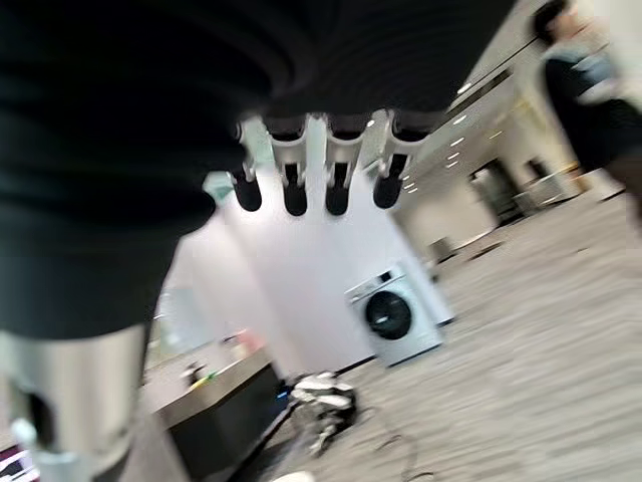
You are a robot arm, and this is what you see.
- i need the depth for the point at (27, 346)
[centimeters] Answer in a sentence.
- The point at (27, 346) lies at roughly 6.5 cm from the camera.
- How far from the camera would you say the point at (447, 415) is, in centimeters? Answer in a sentence.
- In this image, the depth of the point at (447, 415) is roughly 143.9 cm.
- If I'm looking through this camera, how far away is the point at (75, 238), in centimeters? Answer in a sentence.
- The z-distance from the camera to the point at (75, 238) is 5.8 cm.
- how far is the point at (577, 456) from the point at (382, 88) in real life
[centimeters] Answer in a sentence.
- The 3D distance between the point at (382, 88) and the point at (577, 456) comes to 124.1 cm.
- What's the distance from my viewpoint to the point at (382, 88), in centimeters? Answer in a sentence.
- From where the picture was taken, the point at (382, 88) is about 8.0 cm away.
- Please tell me the depth of the point at (309, 22) as seen from the camera. [centimeters] Answer in a sentence.
- The depth at the point at (309, 22) is 6.0 cm.
- Which one is less deep in the scene, the point at (577, 456) or the point at (425, 57)? Answer in a sentence.
- The point at (577, 456) and the point at (425, 57) differ in depth, and the closer of them is the point at (425, 57).
- How far is the point at (447, 415) from the point at (75, 238), in centimeters? Answer in a sentence.
- Taking depth into account, the point at (447, 415) and the point at (75, 238) are 170.3 cm apart.
